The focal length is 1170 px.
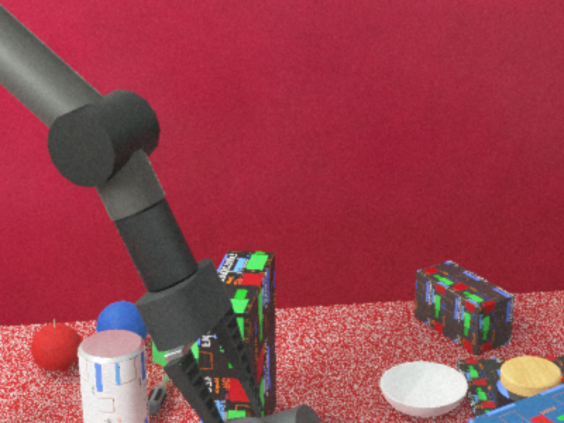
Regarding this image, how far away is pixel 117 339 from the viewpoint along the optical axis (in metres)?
1.36

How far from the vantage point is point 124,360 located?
1327 millimetres

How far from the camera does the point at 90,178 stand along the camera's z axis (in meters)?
1.04

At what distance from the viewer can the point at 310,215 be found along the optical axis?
1856 millimetres

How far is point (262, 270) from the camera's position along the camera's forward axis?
4.305 feet

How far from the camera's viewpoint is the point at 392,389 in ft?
4.71

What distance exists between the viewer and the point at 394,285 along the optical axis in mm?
1920

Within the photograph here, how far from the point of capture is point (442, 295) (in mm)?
1566

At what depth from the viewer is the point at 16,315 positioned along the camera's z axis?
187.0 centimetres
